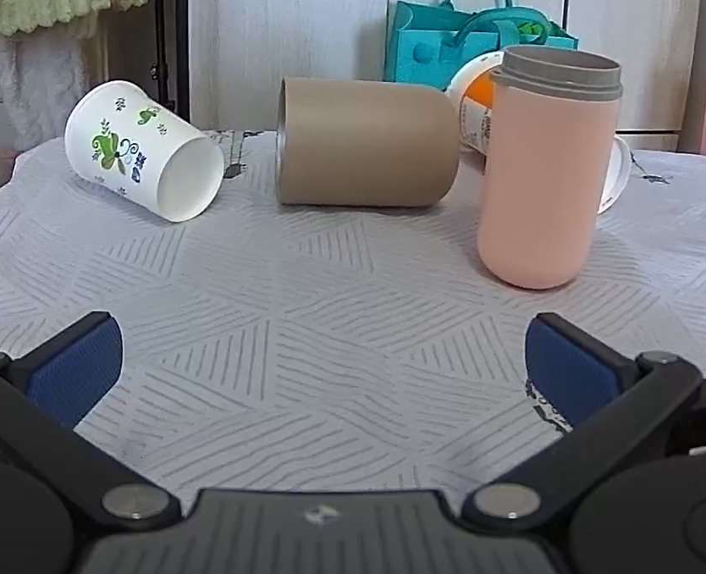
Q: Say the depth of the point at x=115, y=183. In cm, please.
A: 34.3
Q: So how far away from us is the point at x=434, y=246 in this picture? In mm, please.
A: 345
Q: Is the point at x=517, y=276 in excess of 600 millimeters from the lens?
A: No.
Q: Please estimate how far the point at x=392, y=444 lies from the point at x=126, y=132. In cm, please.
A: 23.0
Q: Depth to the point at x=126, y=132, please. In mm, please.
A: 331
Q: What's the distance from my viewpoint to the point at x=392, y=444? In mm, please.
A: 215
